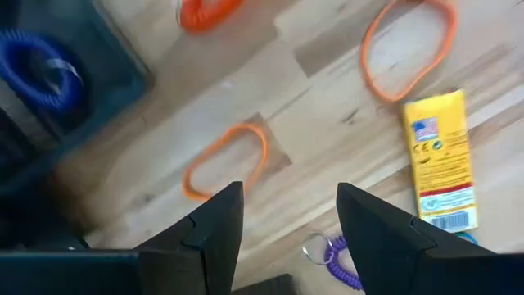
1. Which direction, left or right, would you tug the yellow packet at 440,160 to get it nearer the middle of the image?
left
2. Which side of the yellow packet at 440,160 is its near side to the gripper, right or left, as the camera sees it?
left
